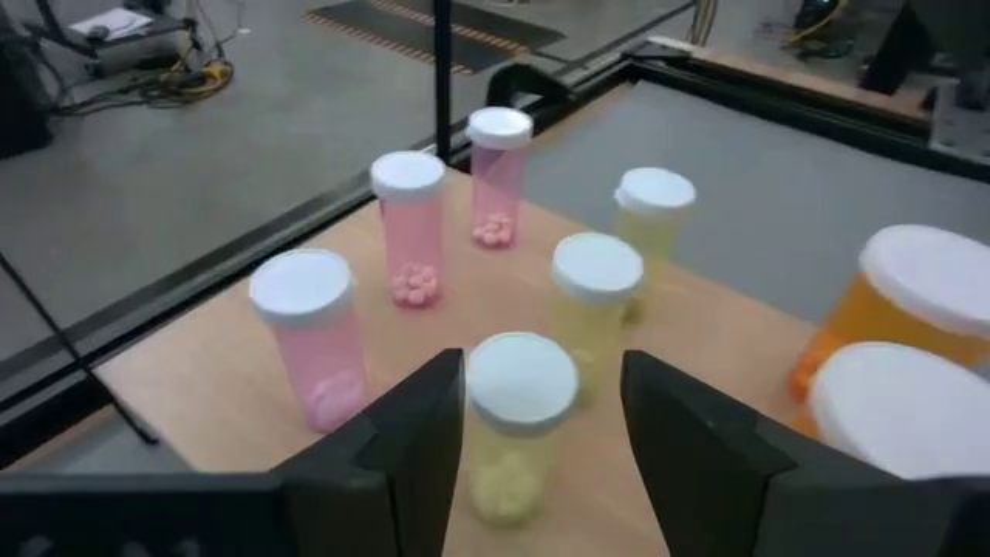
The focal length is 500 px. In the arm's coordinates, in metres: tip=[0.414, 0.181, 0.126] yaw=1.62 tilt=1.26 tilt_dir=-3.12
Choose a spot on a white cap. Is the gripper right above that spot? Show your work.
White cap: pixel (899, 403)
Spot straight below the gripper: (545, 370)
Error right in the picture: about 0.070 m
Error up in the picture: about -0.011 m
Picture right, in the arm's axes = (cos(yaw), sin(yaw)) = (cos(1.62), sin(1.62)) = (-0.049, 0.999)
Picture up, in the arm's axes = (-sin(yaw), cos(yaw)) = (-0.999, -0.049)
Move = error right * picture right + error up * picture up = 0.070 * (-0.049, 0.999) + (-0.011) * (-0.999, -0.049) = (0.008, 0.070) m
New position = tip + move = (0.414, 0.181) + (0.008, 0.070) = (0.422, 0.251) m
Distance to move = sqrt(0.008^2 + 0.070^2) = 0.070 m
Lined up (within 0.02 m)? 0.070 >= 0.02, so no
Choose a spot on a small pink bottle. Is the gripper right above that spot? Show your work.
Small pink bottle: pixel (500, 126)
Spot straight below the gripper: (545, 370)
Error right in the picture: about -0.010 m
Error up in the picture: about 0.118 m
Picture right, in the arm's axes = (cos(yaw), sin(yaw)) = (cos(1.62), sin(1.62)) = (-0.049, 0.999)
Picture up, in the arm's axes = (-sin(yaw), cos(yaw)) = (-0.999, -0.049)
Move = error right * picture right + error up * picture up = -0.010 * (-0.049, 0.999) + 0.118 * (-0.999, -0.049) = (-0.117, -0.016) m
New position = tip + move = (0.414, 0.181) + (-0.117, -0.016) = (0.297, 0.165) m
Distance to move = sqrt((-0.117)^2 + (-0.016)^2) = 0.118 m
Lined up (within 0.02 m)? 0.118 >= 0.02, so no
